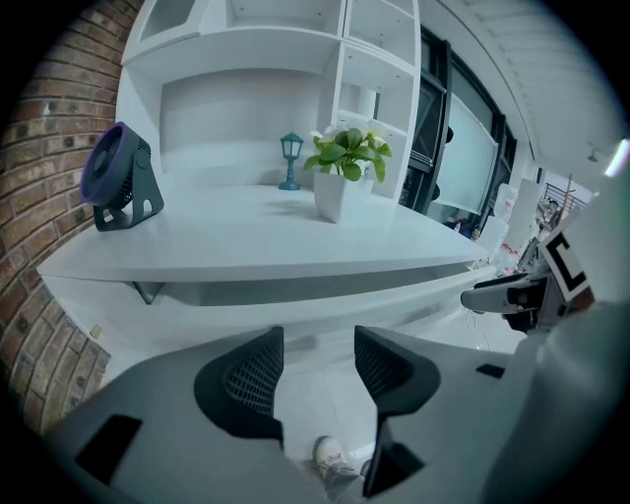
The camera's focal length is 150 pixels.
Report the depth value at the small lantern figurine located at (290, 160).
442 millimeters

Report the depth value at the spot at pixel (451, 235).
265 millimeters

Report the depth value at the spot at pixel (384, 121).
452 millimeters

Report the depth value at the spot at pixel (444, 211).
1581 millimeters

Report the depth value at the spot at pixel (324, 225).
201 millimeters

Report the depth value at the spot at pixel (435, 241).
211 millimeters

